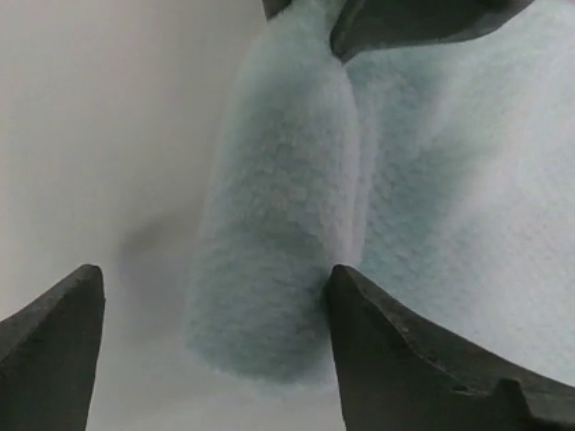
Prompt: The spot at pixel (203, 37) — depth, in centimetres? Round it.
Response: approximately 16 cm

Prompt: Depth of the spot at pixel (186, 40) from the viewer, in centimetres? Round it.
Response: approximately 16 cm

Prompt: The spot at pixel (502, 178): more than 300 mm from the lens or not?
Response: no

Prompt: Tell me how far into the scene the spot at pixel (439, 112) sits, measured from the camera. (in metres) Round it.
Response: approximately 0.19 m

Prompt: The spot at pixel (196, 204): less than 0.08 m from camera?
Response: no

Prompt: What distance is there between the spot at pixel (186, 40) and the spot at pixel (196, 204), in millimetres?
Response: approximately 45 mm

